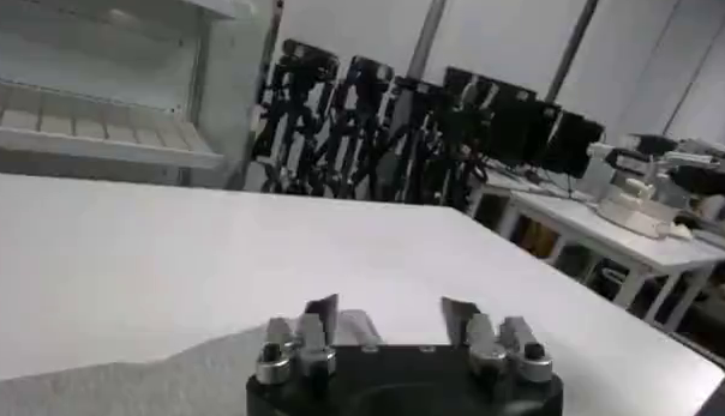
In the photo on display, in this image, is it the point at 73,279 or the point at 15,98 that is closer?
the point at 73,279

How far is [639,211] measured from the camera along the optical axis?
149.2 centimetres

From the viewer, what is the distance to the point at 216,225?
51.7 centimetres

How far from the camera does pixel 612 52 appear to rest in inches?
112.93

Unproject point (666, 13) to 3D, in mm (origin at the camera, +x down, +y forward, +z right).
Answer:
(-1494, 3012, 2340)

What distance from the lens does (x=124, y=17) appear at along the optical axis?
42.23 inches

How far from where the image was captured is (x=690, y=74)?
10.766 feet

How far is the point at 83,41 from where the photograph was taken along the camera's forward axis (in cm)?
104.5

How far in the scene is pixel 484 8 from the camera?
208.5cm

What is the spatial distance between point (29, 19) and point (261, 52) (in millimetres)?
607

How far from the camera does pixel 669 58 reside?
3129 millimetres

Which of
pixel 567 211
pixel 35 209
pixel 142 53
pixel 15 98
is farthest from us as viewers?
pixel 567 211

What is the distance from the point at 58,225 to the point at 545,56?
2.774 metres

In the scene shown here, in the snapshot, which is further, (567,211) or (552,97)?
(552,97)

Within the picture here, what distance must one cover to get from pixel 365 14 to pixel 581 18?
5.487 ft

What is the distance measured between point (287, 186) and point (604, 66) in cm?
280.4

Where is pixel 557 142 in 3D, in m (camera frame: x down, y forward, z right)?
(-0.330, 1.966, 0.976)

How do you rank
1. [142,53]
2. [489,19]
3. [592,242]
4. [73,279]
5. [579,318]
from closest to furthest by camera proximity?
[73,279] < [579,318] < [142,53] < [592,242] < [489,19]

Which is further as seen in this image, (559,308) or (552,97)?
(552,97)

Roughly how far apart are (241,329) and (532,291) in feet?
1.576

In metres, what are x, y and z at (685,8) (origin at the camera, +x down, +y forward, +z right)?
(-1.518, 2.989, 2.466)

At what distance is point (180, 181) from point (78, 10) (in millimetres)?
516

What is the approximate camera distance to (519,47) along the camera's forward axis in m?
2.359
